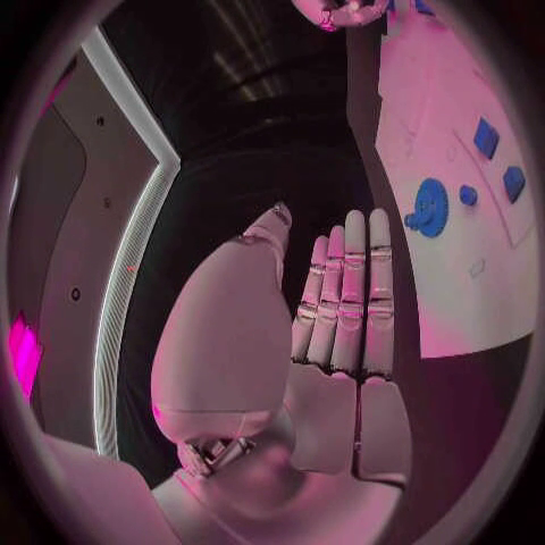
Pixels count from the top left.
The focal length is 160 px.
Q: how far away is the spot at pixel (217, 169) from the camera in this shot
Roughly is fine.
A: The camera is 40 inches from the spot at pixel (217, 169).
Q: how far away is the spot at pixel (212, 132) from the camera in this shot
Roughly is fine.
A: The camera is 41 inches from the spot at pixel (212, 132).
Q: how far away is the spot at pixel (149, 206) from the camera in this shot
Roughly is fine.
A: The camera is 41 inches from the spot at pixel (149, 206).
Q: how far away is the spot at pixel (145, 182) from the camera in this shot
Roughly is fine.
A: The camera is 39 inches from the spot at pixel (145, 182).
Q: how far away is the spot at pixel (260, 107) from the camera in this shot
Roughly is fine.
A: The camera is 34 inches from the spot at pixel (260, 107).
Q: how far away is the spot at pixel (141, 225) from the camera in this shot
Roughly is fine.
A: The camera is 39 inches from the spot at pixel (141, 225).
